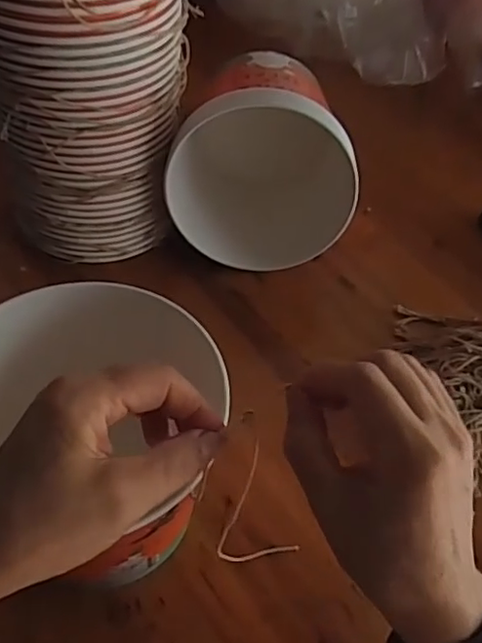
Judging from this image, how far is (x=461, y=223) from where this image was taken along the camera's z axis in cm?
65.2

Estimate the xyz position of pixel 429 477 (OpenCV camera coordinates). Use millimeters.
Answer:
(73, 61, 231)

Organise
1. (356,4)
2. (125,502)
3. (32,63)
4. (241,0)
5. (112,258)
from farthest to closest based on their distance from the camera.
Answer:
(241,0)
(356,4)
(112,258)
(32,63)
(125,502)

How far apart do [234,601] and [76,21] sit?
39.8 cm

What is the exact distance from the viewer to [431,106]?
2.706 feet

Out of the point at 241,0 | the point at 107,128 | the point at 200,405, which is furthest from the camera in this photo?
the point at 241,0

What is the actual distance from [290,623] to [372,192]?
18.30 inches

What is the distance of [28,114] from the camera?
0.460 m

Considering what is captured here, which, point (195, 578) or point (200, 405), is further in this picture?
point (195, 578)

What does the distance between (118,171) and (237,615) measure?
354 mm

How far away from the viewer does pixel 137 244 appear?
0.573 m

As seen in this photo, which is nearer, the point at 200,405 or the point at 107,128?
the point at 200,405

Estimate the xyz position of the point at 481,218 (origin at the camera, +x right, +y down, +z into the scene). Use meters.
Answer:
(0.256, -0.109, 0.646)

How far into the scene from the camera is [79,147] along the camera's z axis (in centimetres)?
47.5

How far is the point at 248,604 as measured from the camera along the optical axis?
38.3 cm

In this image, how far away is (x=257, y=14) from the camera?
83.2cm

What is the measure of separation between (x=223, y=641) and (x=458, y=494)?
0.203 m

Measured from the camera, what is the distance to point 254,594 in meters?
0.388

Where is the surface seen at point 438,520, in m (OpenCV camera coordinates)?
(0.079, 0.080, 0.238)

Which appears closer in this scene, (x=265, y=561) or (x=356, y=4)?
(x=265, y=561)

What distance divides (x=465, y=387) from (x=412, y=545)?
0.871ft

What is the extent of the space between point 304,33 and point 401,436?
0.729m

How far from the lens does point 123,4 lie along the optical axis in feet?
1.377
